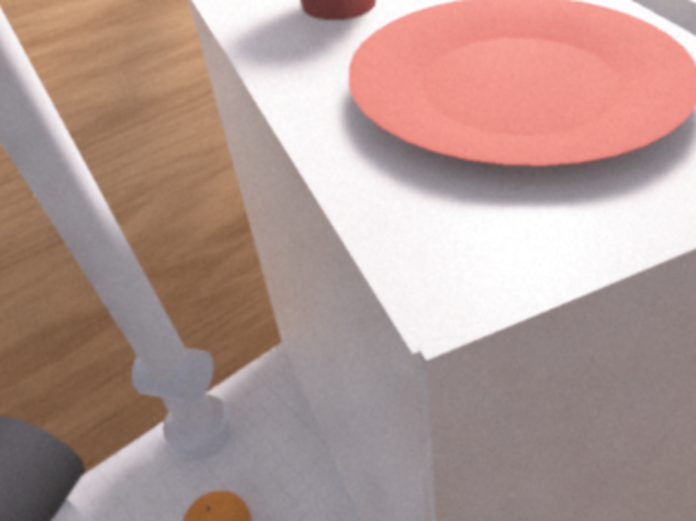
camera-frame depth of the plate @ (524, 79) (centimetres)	45.7
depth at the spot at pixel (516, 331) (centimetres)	31.1
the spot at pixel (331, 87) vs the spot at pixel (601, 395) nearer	spot at pixel (601, 395)
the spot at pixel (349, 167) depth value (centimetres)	40.9
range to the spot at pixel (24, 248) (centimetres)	91.5
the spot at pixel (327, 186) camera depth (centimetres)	39.8
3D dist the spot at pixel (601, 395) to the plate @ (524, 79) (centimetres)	21.5
